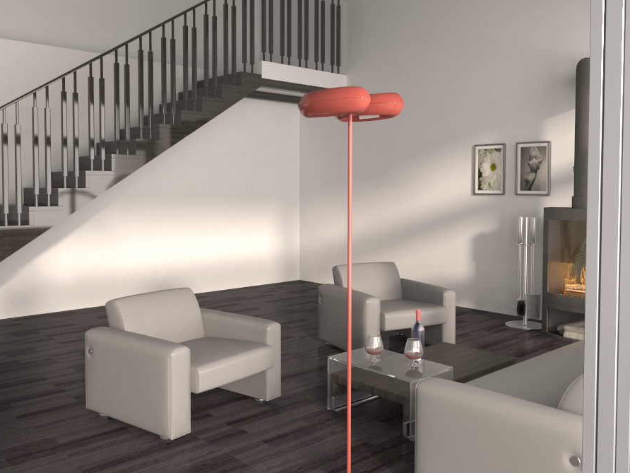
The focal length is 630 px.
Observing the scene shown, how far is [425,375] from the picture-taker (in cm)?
363

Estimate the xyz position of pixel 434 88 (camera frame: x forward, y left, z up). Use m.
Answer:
(7.63, -1.47, 1.82)

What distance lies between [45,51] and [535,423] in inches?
257

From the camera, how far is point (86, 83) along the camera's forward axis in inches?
286

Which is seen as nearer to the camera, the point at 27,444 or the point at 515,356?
the point at 27,444

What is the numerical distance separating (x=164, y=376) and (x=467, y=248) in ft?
15.7

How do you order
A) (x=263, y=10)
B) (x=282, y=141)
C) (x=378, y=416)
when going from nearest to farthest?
(x=378, y=416) → (x=263, y=10) → (x=282, y=141)

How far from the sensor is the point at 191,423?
385 centimetres

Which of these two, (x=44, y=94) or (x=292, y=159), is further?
(x=292, y=159)

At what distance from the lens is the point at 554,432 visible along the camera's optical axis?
2.42m

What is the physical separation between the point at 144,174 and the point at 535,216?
4.68 meters

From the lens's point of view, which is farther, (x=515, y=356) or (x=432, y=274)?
(x=432, y=274)

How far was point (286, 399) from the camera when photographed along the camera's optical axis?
14.0 feet

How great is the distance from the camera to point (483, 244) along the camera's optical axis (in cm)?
726

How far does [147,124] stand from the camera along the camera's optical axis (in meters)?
7.59

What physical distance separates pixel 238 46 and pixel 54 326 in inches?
212

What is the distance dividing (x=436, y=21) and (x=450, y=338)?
4092 mm

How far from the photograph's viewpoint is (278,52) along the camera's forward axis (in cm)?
978

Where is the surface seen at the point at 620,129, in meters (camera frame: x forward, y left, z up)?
(1.39, -0.69, 0.24)

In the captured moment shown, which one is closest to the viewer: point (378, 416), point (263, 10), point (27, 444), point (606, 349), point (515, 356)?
point (606, 349)

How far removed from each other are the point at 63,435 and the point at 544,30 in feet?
19.3

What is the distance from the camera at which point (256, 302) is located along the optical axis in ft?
25.6

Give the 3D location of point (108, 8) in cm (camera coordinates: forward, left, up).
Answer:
(839, 280, 309)
